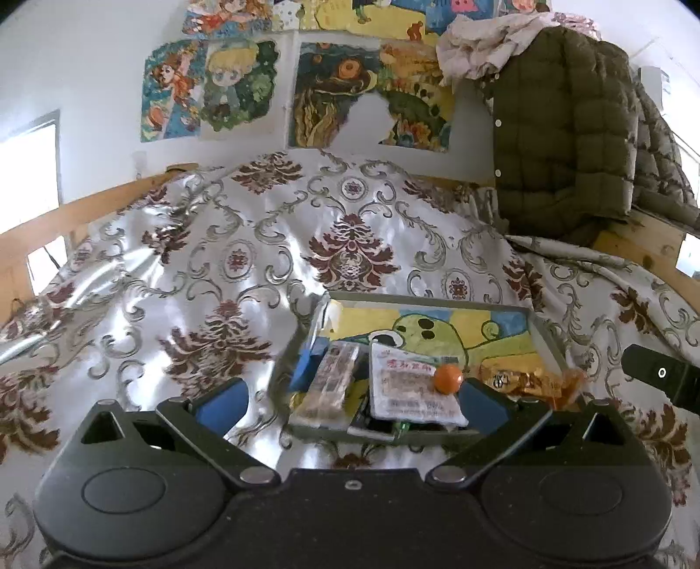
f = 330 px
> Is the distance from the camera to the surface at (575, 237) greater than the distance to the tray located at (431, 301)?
yes
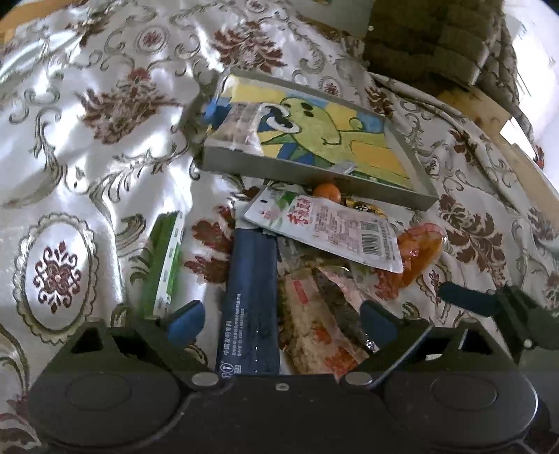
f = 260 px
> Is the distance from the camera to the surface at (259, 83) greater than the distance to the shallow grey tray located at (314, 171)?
yes
